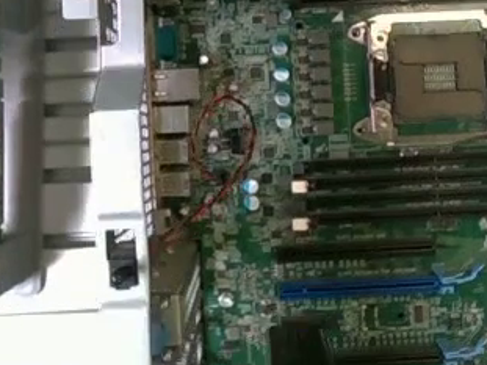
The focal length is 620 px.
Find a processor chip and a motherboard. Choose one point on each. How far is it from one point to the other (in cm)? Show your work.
Processor chip: pixel (439, 71), depth ≈ 35.9 cm
Motherboard: pixel (404, 162), depth ≈ 35.5 cm
Offset in the image plane ≈ 5.7 cm
Depth offset = 35.9 - 35.5 = 0.4 cm
Straight-line distance = √(offset in the image plane² + depth offset²) = √(5.7² + 0.4²) = 5.7 cm
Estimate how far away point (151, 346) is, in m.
0.20
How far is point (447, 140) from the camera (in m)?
0.36
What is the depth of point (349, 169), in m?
0.35
